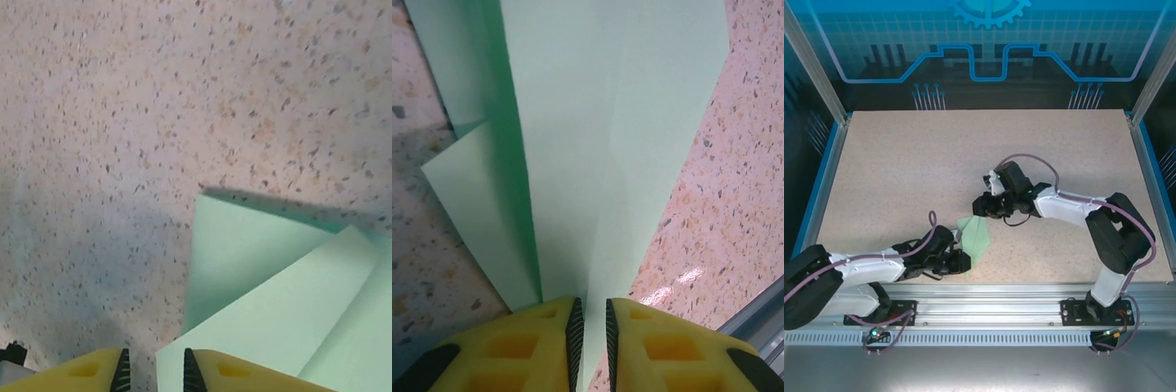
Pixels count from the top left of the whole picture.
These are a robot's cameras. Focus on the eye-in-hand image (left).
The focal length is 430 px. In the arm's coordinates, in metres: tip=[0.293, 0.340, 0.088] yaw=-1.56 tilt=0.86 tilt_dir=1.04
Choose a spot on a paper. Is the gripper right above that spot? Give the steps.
Paper: at (312, 305)
Where the gripper would land: (308, 303)
Offset right in the picture ~ 0.002 m
Offset up in the picture ~ 0.000 m
Picture right, in the arm's axes = (cos(yaw), sin(yaw)) = (cos(-1.56), sin(-1.56)) = (0.011, -1.000)
Picture up, in the arm's axes = (-sin(yaw), cos(yaw)) = (1.000, 0.011)
Move = offset right * picture right + offset up * picture up = 0.002 * (0.011, -1.000) + 0.000 * (1.000, 0.011) = (0.000, -0.002) m
Goal = tip + move = (0.293, 0.340) + (0.000, -0.002) = (0.293, 0.338) m
Length of the move = sqrt(0.000**2 + (-0.002)**2) = 0.002 m
Lined up (within 0.02 m)? 0.002 < 0.02, so yes
